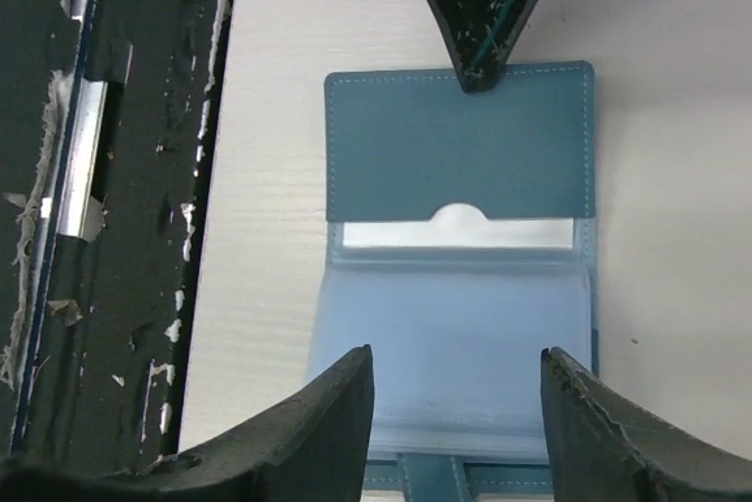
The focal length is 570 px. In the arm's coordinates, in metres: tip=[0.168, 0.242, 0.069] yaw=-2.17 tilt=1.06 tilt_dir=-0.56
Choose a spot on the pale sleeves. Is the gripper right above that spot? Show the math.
Pale sleeves: at (459, 344)
Spot straight below the gripper: (465, 365)
Error right in the image ~ -0.002 m
Error up in the image ~ 0.007 m
Image right, in the arm's axes = (cos(yaw), sin(yaw)) = (cos(-2.17), sin(-2.17)) = (-0.564, -0.826)
Image up, in the arm's axes = (-sin(yaw), cos(yaw)) = (0.826, -0.564)
Move = error right * image right + error up * image up = -0.002 * (-0.564, -0.826) + 0.007 * (0.826, -0.564) = (0.007, -0.002) m
Goal = tip + move = (0.168, 0.242) + (0.007, -0.002) = (0.175, 0.240) m
Length of the move = sqrt(0.007**2 + (-0.002)**2) = 0.007 m
Lined up (within 0.02 m)? 0.007 < 0.02, so yes
